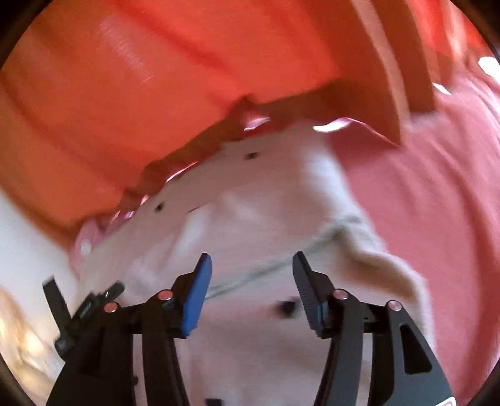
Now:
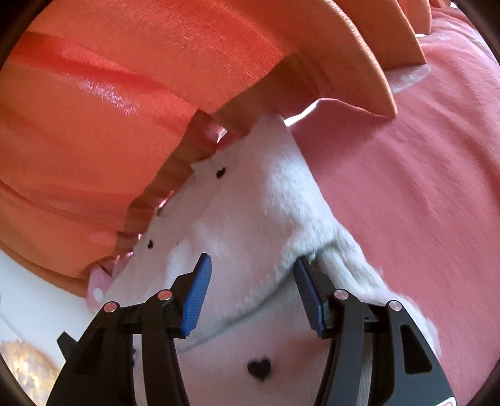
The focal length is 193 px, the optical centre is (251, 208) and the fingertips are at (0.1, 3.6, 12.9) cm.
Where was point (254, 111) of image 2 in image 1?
[295, 113]
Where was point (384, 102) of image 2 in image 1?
[400, 135]
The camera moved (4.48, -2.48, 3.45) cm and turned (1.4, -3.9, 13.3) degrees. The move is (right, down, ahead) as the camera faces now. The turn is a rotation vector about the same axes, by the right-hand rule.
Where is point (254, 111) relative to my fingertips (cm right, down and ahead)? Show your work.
In image 1: (295, 113)
Lens distortion: noticeable, but triangulation still works here
Corrected for the turn = (295, 113) rotated by (-1.4, 3.9, -13.3) degrees = (286, 108)
Parallax in x = 286 − 254 = 32 px
Pixels from centre = 286 − 251 = 35 px
Depth = (focal length × move right − pixels from centre × move ahead) / parallax = (193 × 4.48 − 35 × 3.45) / 32 = (864.64 − 120.75) / 32 = 743.89 / 32 = 23.2 cm
Right of the camera ≈ 0.5 cm
Down from the camera ≈ -12.9 cm
Offset = (right, down, depth) − fingertips = (0.5, -12.9, 23.2) − (0.1, 3.6, 12.9) = (0.4, -16.5, 10.3) cm
Between the fingers? no
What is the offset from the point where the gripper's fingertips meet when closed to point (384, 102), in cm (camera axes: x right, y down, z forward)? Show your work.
In image 1: (400, 135)
Lens distortion: too large to triangulate
Depth by eye ≈ 13.7 cm
Right of the camera ≈ 13.5 cm
Down from the camera ≈ -10.7 cm
Offset = (right, down, depth) − fingertips = (13.5, -10.7, 13.7) − (0.1, 3.6, 12.9) = (13.4, -14.3, 0.8) cm
Between the fingers? no
